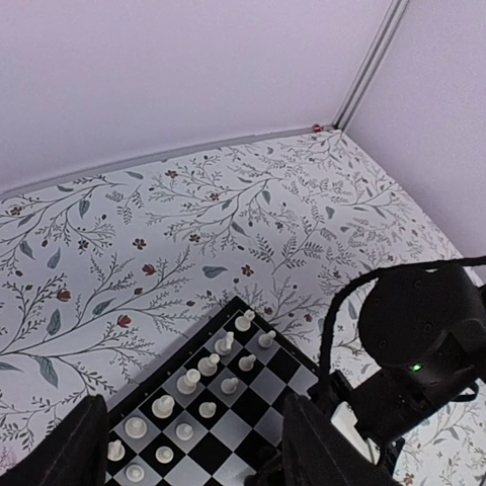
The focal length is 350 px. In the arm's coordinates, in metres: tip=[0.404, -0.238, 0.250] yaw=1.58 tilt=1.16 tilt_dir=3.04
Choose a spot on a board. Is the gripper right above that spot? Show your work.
Board: at (232, 442)
Where the gripper would land: (138, 456)
Error right in the picture ≈ 0.088 m
Error up in the picture ≈ 0.016 m
Picture right, in the arm's axes = (cos(yaw), sin(yaw)) = (cos(1.58), sin(1.58)) = (-0.009, 1.000)
Picture up, in the arm's axes = (-sin(yaw), cos(yaw)) = (-1.000, -0.009)
Move = error right × picture right + error up × picture up = 0.088 × (-0.009, 1.000) + 0.016 × (-1.000, -0.009) = (-0.017, 0.088) m
Target = tip + move = (0.404, -0.238) + (-0.017, 0.088) = (0.387, -0.150) m
Distance to move = √((-0.017)² + 0.088²) = 0.090 m
Lined up (within 0.02 m)? 0.090 ≥ 0.02, so no
